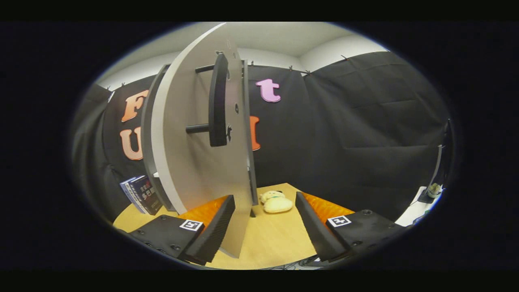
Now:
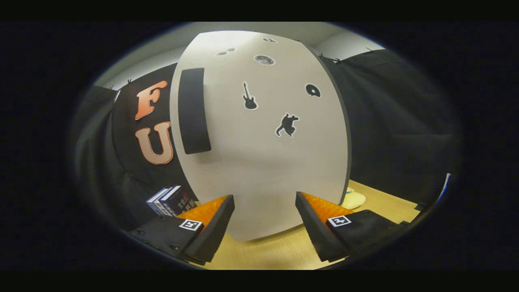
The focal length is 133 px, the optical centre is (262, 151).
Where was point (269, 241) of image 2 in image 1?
hidden
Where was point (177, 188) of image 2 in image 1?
[142, 177]
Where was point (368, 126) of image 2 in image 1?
[324, 137]
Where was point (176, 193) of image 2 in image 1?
[141, 180]
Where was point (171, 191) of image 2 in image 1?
[138, 178]
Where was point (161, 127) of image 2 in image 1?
[138, 128]
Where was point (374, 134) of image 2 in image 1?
[330, 144]
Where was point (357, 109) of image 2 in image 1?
[314, 120]
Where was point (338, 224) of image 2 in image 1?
on the gripper
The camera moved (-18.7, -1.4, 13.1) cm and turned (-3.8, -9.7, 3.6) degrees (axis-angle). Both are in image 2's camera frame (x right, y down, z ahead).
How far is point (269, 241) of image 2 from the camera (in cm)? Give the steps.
Match in image 1: hidden, so can't triangulate
Depth by eye ~ 35.9 cm
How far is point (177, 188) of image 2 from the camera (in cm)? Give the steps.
Match in image 1: (142, 177)
Lens distortion: too large to triangulate
Depth by eye ~ 45.6 cm
